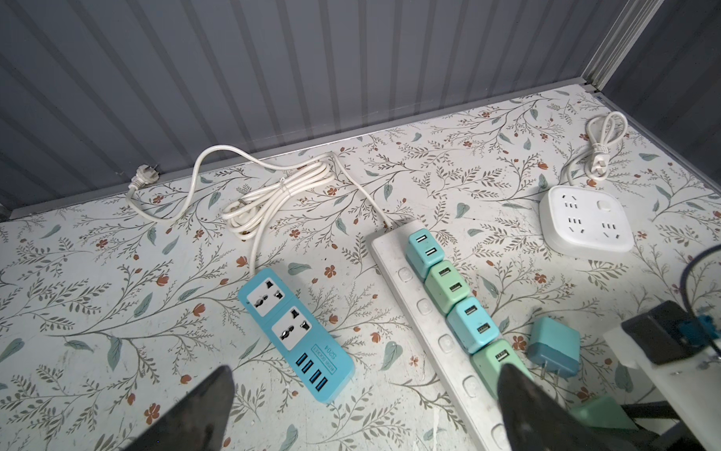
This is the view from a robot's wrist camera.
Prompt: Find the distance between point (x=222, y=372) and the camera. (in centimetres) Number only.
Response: 9

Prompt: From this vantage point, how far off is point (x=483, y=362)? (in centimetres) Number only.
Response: 24

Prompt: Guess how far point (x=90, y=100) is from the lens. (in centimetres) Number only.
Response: 39

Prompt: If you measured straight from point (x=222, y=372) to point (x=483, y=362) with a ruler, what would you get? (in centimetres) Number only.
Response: 23

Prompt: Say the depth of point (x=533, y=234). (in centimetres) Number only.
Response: 38

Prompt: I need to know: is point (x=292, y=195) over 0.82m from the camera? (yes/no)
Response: No.

